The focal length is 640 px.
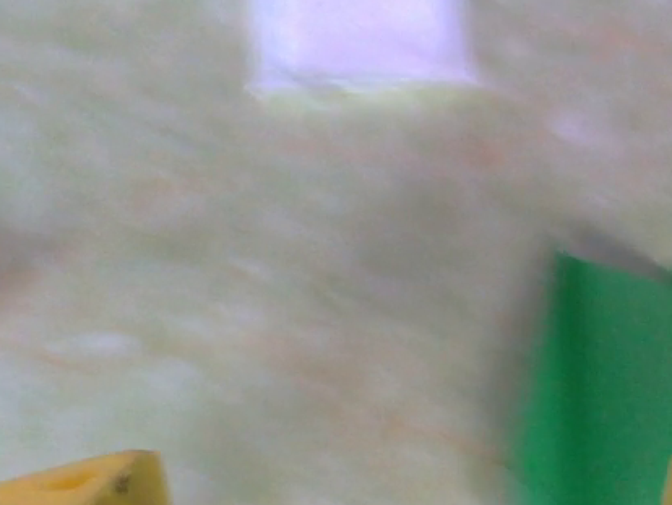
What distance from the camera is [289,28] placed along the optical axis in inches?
11.34

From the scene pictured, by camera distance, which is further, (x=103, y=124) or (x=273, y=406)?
(x=103, y=124)

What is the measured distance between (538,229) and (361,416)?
0.108 meters

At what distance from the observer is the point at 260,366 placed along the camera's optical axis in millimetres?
251

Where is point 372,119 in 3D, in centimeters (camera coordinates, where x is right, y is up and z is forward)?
(1.7, 5.9, 28.1)

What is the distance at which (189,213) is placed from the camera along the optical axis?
26.9 cm

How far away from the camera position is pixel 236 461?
0.241m

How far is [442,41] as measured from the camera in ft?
0.949

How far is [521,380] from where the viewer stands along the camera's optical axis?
248mm

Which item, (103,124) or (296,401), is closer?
(296,401)

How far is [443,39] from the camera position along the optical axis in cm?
29.0

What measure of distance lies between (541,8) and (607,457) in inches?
8.15

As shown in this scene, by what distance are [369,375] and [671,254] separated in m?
0.141

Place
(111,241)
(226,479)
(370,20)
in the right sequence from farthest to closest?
(370,20) → (111,241) → (226,479)

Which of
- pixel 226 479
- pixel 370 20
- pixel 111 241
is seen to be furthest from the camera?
pixel 370 20

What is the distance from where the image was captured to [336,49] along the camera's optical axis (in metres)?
0.284

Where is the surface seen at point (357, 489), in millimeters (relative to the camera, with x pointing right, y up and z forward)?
(8, -88, 238)

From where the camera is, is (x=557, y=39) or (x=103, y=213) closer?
(x=103, y=213)

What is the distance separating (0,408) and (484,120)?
0.224 meters

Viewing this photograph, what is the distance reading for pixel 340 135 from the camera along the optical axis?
279 mm

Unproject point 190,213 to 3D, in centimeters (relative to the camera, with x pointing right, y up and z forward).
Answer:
(-5.9, 1.6, 26.9)

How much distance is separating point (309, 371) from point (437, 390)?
0.166ft

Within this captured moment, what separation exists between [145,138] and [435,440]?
173 millimetres
